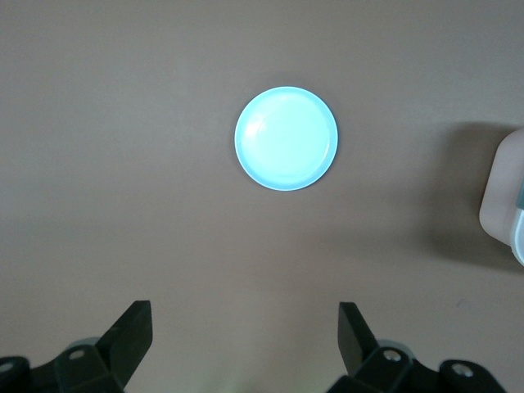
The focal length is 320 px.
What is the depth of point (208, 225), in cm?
63.1
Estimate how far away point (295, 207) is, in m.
0.609
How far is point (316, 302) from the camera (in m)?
0.635
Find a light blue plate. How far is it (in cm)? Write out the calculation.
Location: (286, 137)
Edges: (286, 87), (286, 190)
Size in pixels = 190 - 87 = 103 px
Real size ~ 18.5 cm
Distance = focal length * real size / size in pixels = 320 * 18.5 / 103 = 57.5 cm
